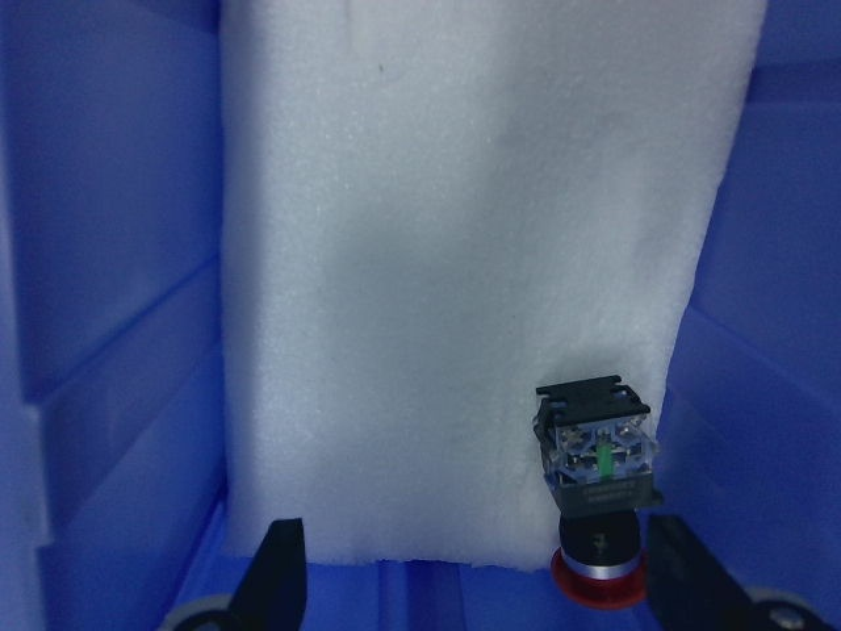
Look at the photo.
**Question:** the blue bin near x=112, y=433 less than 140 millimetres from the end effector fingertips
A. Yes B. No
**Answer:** A

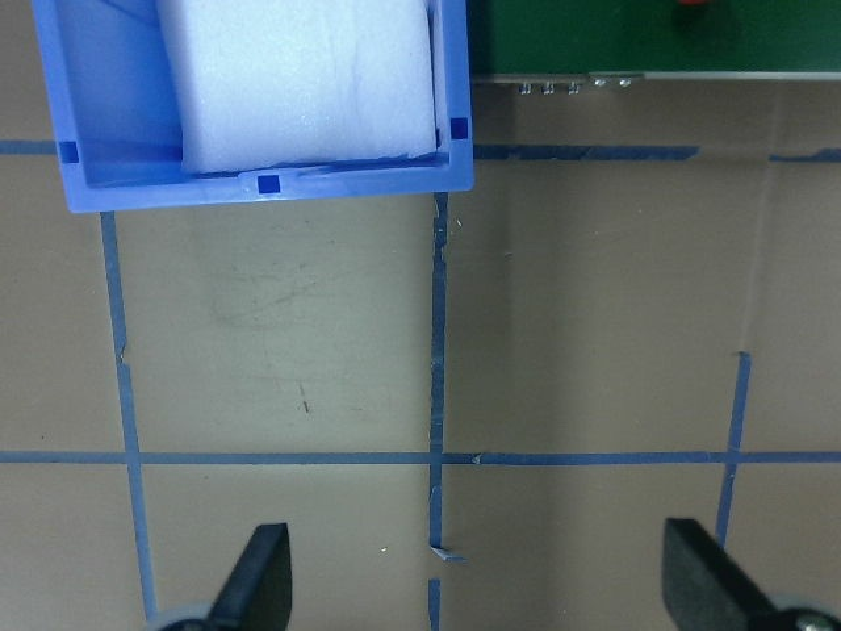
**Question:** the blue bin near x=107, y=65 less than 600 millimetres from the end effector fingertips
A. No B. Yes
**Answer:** B

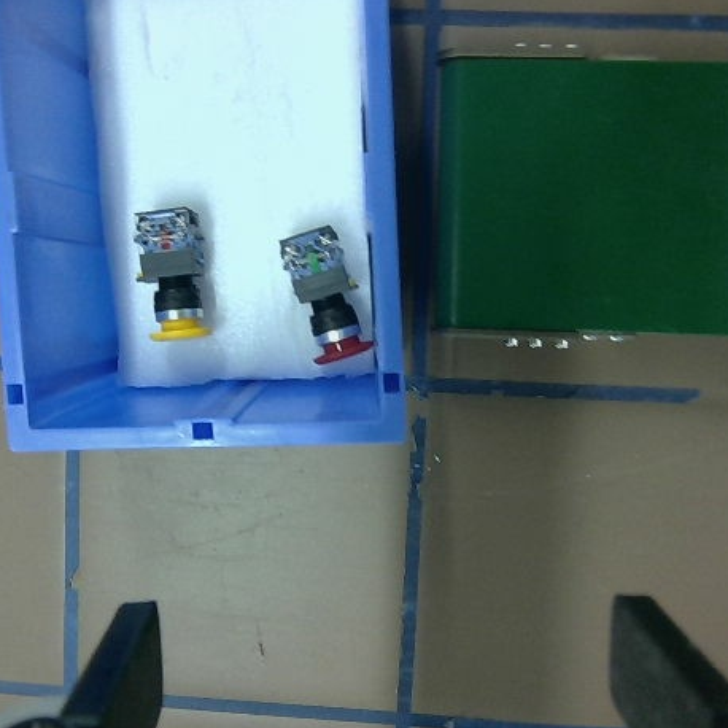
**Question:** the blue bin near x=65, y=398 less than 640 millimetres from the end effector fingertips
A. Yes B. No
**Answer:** A

